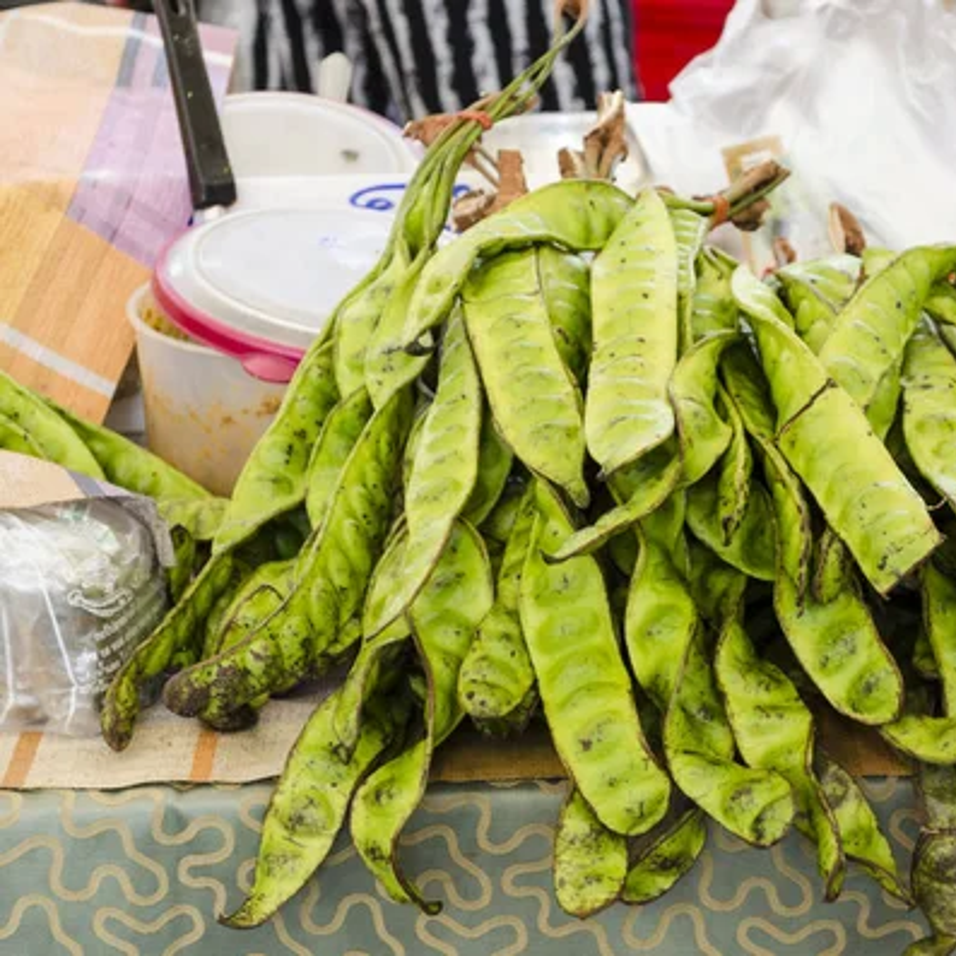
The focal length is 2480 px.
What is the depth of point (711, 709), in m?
1.193
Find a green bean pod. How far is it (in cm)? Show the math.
Position in the image: (444, 711)
Edge pixels: (386, 894), (473, 533)
Apparent size = sqrt((473 - 386)^2 + (894 - 533)^2) = 371 px
True size ≈ 17.8 cm
Distance = focal length * true size / apparent size = 2480 * 17.8 / 371 = 119.0 cm
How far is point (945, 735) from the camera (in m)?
1.181
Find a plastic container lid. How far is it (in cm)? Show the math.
Position in the image: (266, 280)
Edge pixels: (167, 316), (386, 239)
Apparent size = sqrt((386 - 167)^2 + (316 - 239)^2) = 232 px
True size ≈ 12.8 cm
Distance = focal length * true size / apparent size = 2480 * 12.8 / 232 = 136.8 cm
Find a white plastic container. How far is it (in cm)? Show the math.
Position in the image: (198, 400)
Edge pixels: (131, 297), (239, 473)
Apparent size = sqrt((239 - 131)^2 + (473 - 297)^2) = 206 px
True size ≈ 11.4 cm
Distance = focal length * true size / apparent size = 2480 * 11.4 / 206 = 137.2 cm
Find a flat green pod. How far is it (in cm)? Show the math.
Position in the image: (586, 677)
Edge pixels: (538, 485), (624, 870)
Apparent size = sqrt((624 - 538)^2 + (870 - 485)^2) = 394 px
True size ≈ 18.6 cm
Distance = focal length * true size / apparent size = 2480 * 18.6 / 394 = 117.1 cm
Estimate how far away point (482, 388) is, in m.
1.211
